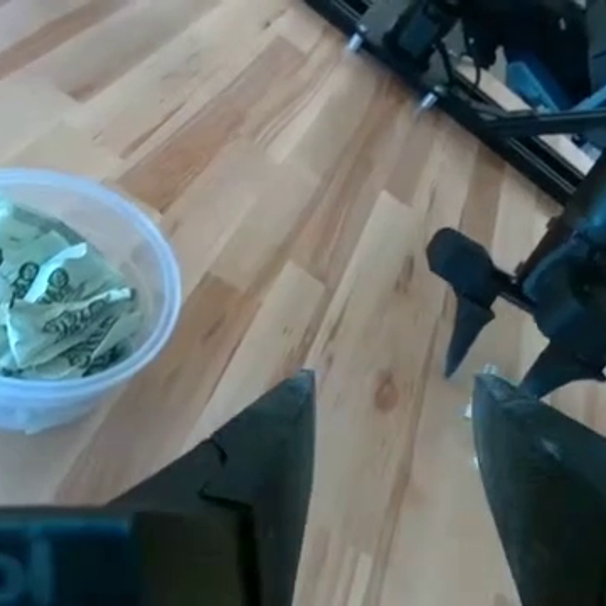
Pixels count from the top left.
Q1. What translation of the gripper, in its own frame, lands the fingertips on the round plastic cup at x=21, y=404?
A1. 0.141 meters left / 0.053 meters down / 0.090 meters forward.

